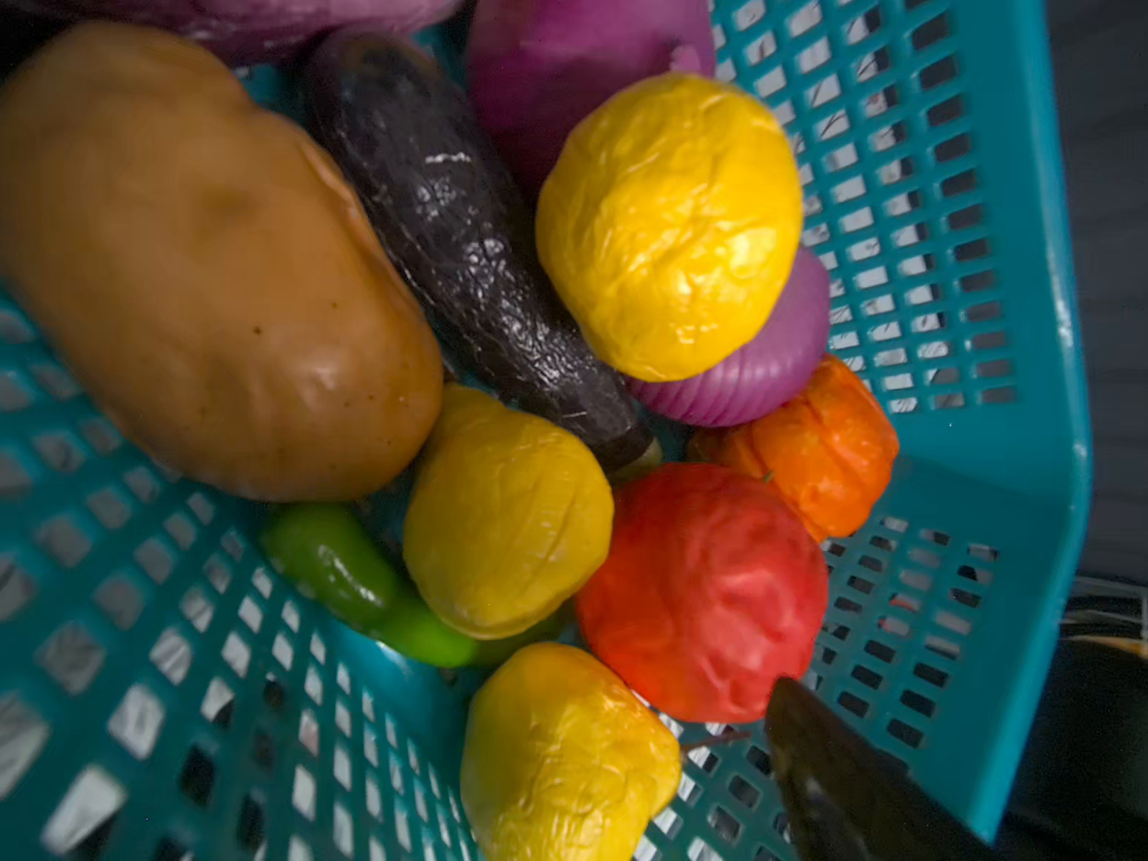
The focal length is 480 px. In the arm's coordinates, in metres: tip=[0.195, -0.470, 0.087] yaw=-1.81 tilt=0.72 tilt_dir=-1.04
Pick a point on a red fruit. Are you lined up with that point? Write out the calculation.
Red fruit: pixel (704, 590)
Going straight down, the gripper lands at: (440, 640)
Offset right in the image ≈ 0.054 m
Offset up in the image ≈ 0.013 m
Image right, in the arm's axes = (cos(yaw), sin(yaw)) = (cos(-1.81), sin(-1.81)) = (-0.237, -0.972)
Image up, in the arm's axes = (-sin(yaw), cos(yaw)) = (0.972, -0.237)
Move = offset right * image right + offset up * image up = 0.054 * (-0.237, -0.972) + 0.013 * (0.972, -0.237) = (0.000, -0.056) m
Target = tip + move = (0.195, -0.470) + (0.000, -0.056) = (0.195, -0.526) m
Distance to move = sqrt(0.000^2 + (-0.056)^2) = 0.056 m
Lined up (within 0.02 m)? 0.056 >= 0.02, so no
